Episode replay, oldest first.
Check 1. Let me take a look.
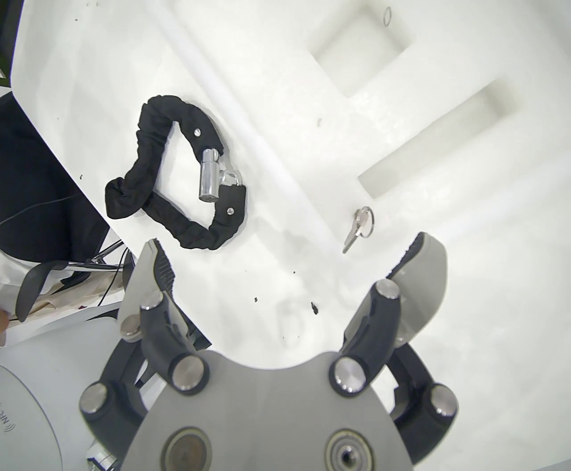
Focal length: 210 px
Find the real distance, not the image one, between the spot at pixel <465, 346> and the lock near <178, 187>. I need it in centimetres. 35.5 centimetres.
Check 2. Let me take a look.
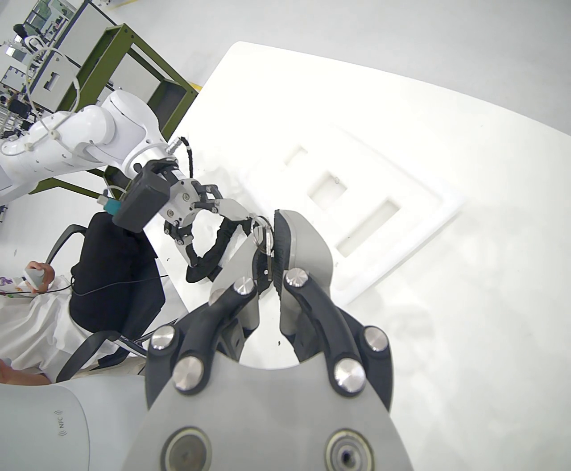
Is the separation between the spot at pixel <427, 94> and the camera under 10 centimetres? No.
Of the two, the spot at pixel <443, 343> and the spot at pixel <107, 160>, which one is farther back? The spot at pixel <107, 160>.
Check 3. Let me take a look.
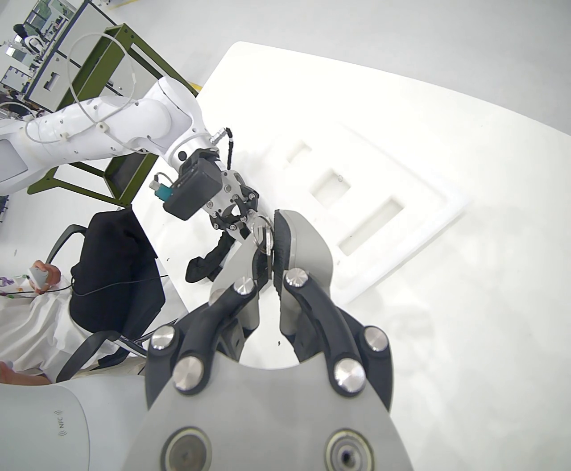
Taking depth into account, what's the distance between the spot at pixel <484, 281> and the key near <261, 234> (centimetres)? 30.0 centimetres.
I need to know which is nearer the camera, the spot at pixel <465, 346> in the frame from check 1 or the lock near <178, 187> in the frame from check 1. The spot at pixel <465, 346> in the frame from check 1.
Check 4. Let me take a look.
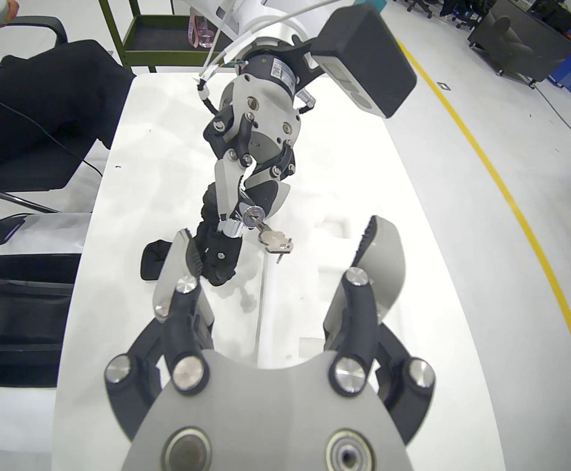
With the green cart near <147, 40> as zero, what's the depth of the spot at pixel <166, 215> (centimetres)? -46.7 centimetres.
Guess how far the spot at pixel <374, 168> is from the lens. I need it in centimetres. 44.7 centimetres.
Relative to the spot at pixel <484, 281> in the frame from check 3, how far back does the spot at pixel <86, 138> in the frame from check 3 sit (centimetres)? 5.4 centimetres.
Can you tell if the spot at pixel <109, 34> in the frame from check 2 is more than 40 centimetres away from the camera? Yes.
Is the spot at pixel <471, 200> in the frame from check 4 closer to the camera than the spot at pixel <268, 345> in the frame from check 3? No.
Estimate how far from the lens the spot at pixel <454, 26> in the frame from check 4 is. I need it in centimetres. 271.6 centimetres.
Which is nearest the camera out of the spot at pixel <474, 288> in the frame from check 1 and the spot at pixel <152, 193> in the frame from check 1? The spot at pixel <474, 288> in the frame from check 1.
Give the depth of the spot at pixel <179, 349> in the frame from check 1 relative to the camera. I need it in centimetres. 6.8 centimetres.
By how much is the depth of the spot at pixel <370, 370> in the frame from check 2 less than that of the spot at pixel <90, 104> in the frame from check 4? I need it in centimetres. 43.8 centimetres.
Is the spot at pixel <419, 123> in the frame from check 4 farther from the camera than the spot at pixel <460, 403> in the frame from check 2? Yes.
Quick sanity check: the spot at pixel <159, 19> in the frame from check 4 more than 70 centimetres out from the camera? Yes.
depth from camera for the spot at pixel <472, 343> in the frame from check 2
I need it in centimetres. 23.6 centimetres.
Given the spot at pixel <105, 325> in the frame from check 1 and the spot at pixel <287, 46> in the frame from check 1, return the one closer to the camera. The spot at pixel <287, 46> in the frame from check 1.
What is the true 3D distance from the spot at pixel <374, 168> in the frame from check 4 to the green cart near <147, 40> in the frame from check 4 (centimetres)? 105.5 centimetres.
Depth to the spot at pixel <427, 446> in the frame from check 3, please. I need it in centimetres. 23.2 centimetres.
